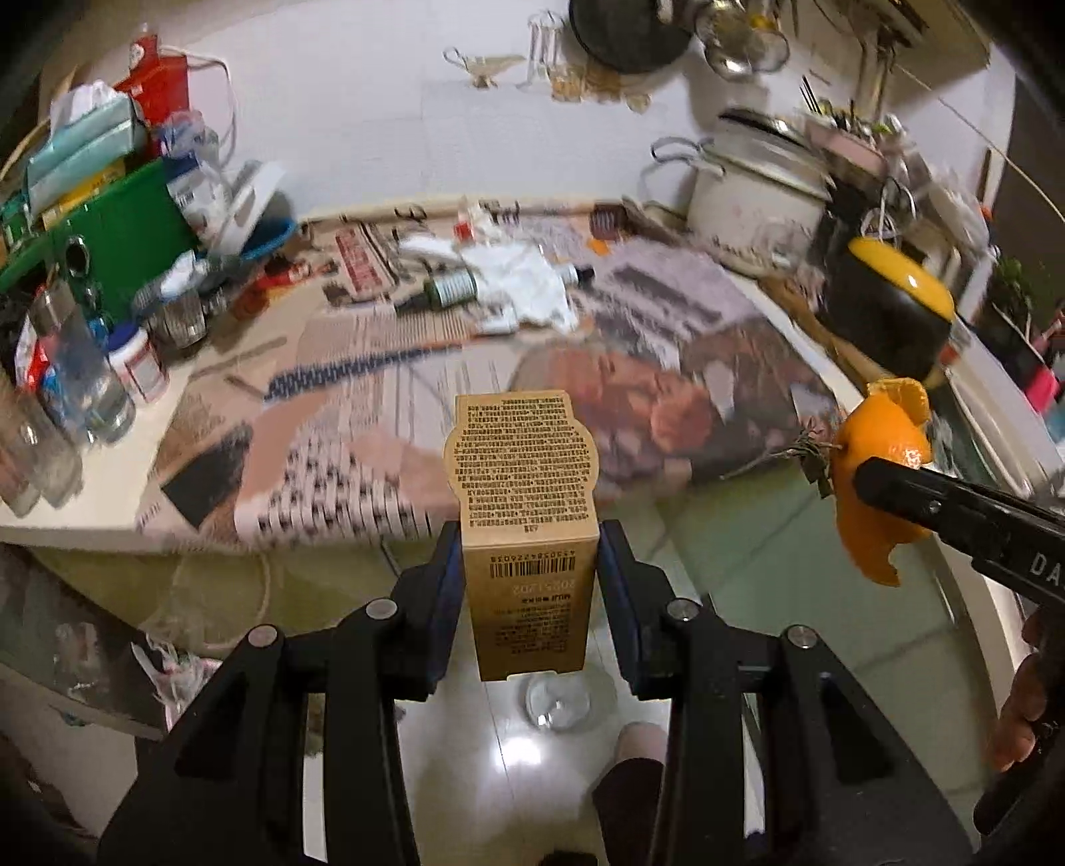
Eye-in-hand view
Operator: If the photo is flipped horizontally, on which side of the crumpled white tissue would the white rice cooker appear: left or right?
Robot: Left
Operator: If the white rice cooker were shoved sideways into the small dark bottle seen at column 453, row 290, which side of the white rice cooker would take the hit, left or right, as the camera sees it?
Robot: Left
